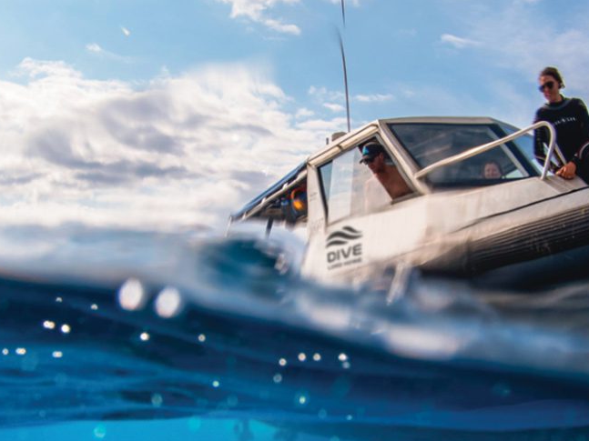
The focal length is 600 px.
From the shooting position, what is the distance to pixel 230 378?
5.98 meters

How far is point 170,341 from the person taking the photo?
17.9ft

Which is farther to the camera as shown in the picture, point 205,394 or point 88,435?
point 88,435

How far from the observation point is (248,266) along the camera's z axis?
557cm

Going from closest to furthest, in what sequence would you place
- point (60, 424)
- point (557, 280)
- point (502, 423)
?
point (557, 280), point (502, 423), point (60, 424)

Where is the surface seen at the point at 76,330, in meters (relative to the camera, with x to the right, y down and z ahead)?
(-1.89, 0.96, 5.50)

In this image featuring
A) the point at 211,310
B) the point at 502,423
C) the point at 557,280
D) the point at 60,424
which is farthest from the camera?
the point at 60,424

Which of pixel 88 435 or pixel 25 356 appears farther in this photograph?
pixel 88 435

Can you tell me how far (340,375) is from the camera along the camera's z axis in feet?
18.6

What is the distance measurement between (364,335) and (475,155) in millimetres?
1900

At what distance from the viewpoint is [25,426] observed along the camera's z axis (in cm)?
845

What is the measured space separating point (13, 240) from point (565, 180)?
14.6 ft

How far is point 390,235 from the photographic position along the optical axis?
205 inches

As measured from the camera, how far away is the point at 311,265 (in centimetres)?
596

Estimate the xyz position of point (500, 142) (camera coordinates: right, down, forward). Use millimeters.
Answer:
(1782, -679, 5082)

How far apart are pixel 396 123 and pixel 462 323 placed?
7.01 feet

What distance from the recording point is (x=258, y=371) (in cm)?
573

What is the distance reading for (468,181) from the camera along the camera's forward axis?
5.21 metres

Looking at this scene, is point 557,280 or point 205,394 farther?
point 205,394

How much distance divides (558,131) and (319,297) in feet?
8.86

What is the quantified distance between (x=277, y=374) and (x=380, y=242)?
63.9 inches

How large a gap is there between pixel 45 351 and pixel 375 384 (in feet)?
10.0

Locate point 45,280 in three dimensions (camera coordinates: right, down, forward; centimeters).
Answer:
(-199, 48, 510)
